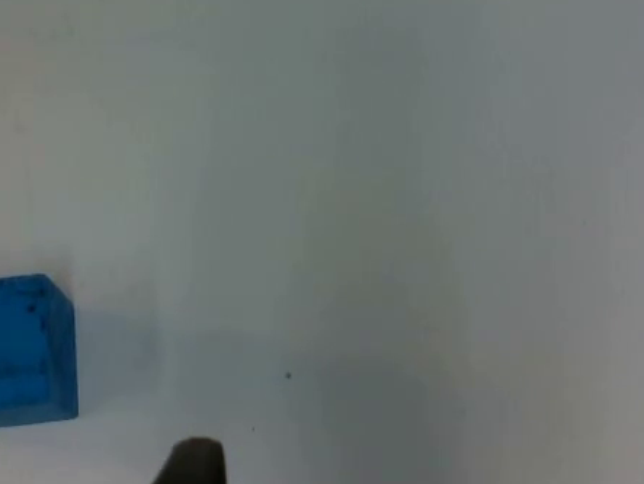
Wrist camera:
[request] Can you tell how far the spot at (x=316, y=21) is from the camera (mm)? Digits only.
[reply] 436
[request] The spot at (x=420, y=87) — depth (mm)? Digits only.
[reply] 427
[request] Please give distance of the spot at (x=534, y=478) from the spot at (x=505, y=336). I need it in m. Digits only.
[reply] 0.060
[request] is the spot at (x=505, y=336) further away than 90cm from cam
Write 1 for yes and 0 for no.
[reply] 0
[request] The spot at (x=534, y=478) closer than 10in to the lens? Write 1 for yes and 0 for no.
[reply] 0
